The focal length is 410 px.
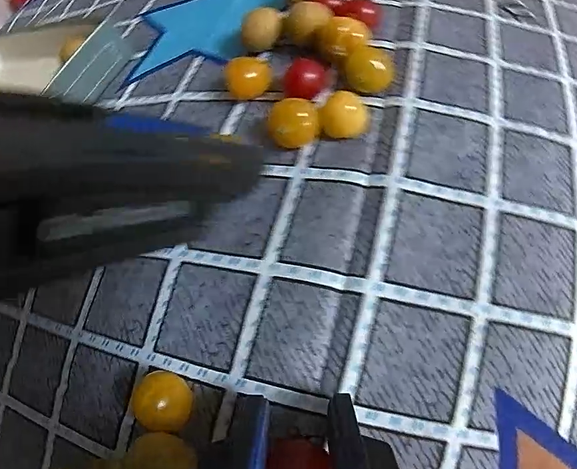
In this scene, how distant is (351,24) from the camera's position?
173mm

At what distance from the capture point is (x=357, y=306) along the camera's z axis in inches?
5.39

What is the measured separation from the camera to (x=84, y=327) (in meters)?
0.159

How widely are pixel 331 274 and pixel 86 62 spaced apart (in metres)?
0.188

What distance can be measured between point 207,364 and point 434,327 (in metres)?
0.081

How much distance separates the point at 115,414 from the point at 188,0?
0.264 m

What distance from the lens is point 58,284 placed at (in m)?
0.172

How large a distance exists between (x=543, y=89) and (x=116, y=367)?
229mm

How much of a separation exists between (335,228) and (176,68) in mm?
141

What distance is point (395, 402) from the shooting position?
0.397ft

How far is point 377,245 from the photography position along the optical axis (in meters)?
0.145

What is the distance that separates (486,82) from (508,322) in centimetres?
11.4

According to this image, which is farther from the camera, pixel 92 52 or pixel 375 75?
pixel 92 52

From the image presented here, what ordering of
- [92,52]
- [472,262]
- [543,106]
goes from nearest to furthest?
1. [472,262]
2. [543,106]
3. [92,52]

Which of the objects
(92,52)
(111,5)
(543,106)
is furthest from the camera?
(111,5)

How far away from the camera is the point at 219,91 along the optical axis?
0.199 meters

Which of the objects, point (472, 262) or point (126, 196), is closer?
point (126, 196)

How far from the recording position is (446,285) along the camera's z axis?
5.28 inches

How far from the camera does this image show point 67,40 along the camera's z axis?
0.806ft

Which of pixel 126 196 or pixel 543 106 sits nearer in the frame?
pixel 126 196

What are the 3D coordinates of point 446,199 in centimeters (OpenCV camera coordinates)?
(5.9, -1.5, 14.8)

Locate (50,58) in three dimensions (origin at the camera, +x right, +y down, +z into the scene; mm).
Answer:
(-190, -151, 271)

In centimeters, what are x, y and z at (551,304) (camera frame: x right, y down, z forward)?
(9.3, 2.1, 12.2)
